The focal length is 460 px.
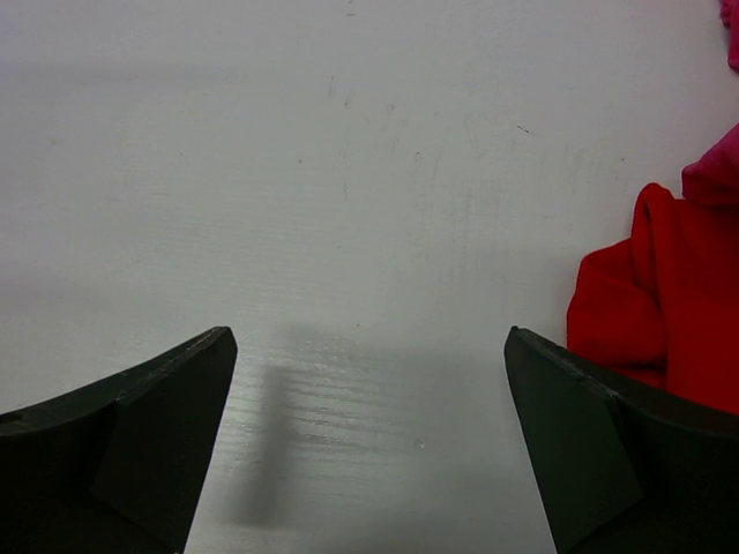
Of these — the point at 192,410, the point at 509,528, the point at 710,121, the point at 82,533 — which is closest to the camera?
the point at 82,533

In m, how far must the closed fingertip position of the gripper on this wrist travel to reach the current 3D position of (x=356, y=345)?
0.034

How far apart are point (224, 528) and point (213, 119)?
18.7 centimetres

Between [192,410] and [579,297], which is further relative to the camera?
[579,297]

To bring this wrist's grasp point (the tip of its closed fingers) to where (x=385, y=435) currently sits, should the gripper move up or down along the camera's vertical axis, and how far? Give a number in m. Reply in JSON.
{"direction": "down", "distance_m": 0.039}

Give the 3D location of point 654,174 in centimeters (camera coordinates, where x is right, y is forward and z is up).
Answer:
(13.4, 20.8, 4.6)

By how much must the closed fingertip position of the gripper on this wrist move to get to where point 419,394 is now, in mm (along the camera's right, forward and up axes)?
(21, 24, -25)

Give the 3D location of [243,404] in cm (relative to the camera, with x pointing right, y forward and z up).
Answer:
(-4.7, 17.4, -5.0)

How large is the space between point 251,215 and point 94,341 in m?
0.084

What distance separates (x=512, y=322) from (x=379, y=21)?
18.7 centimetres

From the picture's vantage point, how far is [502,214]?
0.203 meters

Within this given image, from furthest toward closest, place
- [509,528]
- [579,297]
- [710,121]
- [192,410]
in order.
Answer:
[710,121] → [579,297] → [509,528] → [192,410]

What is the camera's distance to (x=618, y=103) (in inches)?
8.91

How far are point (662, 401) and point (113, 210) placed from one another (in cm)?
22.3

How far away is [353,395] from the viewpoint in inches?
6.85

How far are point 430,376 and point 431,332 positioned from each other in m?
0.018

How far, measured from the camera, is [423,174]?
21.4cm

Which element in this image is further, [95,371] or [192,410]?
[95,371]

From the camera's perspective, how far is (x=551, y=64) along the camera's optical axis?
239mm

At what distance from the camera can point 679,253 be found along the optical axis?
16.6 centimetres

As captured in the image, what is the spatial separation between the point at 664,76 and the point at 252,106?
0.701 ft

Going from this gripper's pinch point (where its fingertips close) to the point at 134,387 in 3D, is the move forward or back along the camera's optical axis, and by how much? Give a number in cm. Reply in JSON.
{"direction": "back", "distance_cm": 5.5}

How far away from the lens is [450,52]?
24.5cm

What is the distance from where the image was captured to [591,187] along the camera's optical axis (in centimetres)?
20.7

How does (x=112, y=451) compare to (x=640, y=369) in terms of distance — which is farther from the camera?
(x=640, y=369)

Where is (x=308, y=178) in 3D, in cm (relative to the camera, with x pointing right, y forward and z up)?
(-2.7, 21.5, 4.6)

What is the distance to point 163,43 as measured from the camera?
257mm
